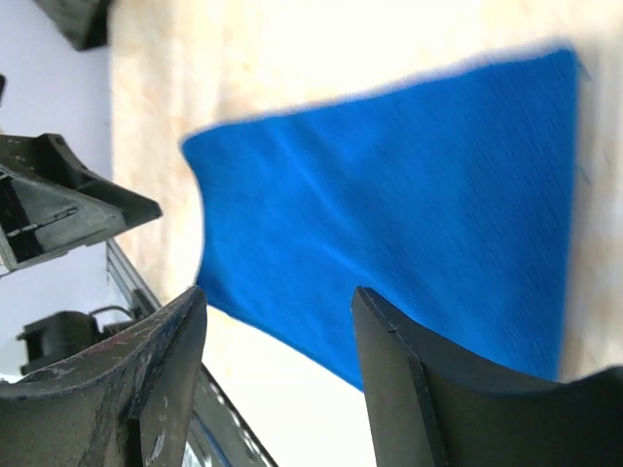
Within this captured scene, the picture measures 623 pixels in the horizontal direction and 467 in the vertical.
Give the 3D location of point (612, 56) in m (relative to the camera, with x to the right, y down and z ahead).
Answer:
(0.096, -0.056, 0.138)

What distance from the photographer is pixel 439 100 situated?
185mm

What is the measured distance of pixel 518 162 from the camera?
16.1 centimetres

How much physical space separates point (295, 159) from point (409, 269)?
0.342ft

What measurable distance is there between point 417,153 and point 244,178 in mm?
156

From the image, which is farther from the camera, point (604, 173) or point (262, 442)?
point (262, 442)

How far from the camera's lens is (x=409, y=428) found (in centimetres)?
8.4

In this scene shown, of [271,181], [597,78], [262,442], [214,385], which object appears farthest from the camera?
[214,385]

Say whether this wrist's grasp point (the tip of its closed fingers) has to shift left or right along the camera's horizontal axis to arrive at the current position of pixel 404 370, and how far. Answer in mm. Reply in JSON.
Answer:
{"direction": "right", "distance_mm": 29}

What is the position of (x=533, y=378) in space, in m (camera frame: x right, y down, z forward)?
(0.037, 0.024, 0.071)

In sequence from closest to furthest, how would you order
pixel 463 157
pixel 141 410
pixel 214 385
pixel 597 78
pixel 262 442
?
pixel 141 410
pixel 597 78
pixel 463 157
pixel 262 442
pixel 214 385

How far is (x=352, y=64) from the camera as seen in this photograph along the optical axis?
0.757 ft

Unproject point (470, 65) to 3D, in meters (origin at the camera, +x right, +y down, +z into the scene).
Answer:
(0.065, -0.069, 0.175)

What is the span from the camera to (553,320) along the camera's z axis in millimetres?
156

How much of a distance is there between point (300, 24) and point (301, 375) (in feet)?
0.768

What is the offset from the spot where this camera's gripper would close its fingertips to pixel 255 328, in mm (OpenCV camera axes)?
(-33, 52, 177)

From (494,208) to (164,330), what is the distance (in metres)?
0.133

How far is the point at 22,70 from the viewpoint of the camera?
637 mm

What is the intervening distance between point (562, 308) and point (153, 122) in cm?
49.0

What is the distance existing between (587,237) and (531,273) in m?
0.023

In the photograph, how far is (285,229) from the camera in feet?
0.914

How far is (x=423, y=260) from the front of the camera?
0.197 meters

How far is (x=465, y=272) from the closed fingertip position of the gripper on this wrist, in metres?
0.083

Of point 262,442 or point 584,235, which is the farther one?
point 262,442

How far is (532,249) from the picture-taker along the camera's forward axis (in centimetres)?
15.9

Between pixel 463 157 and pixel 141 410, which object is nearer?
pixel 141 410

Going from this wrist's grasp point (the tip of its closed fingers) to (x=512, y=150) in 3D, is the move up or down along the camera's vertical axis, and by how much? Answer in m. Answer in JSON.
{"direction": "up", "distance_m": 0.053}
